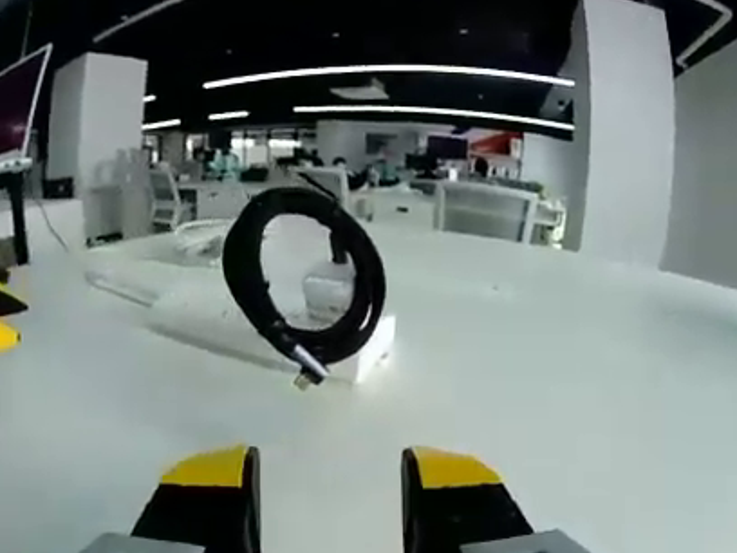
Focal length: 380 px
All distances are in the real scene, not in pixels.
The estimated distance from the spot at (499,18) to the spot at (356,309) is 3.75 m.
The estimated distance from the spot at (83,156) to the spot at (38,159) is 0.93 m.
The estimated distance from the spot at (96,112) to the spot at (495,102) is 4.97 m.
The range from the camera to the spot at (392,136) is 4.92 m.
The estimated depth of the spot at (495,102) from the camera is 4.44 m.
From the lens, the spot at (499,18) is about 2.82 m away.
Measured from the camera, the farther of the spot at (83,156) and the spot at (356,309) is the spot at (83,156).
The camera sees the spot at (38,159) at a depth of 3.38 m.
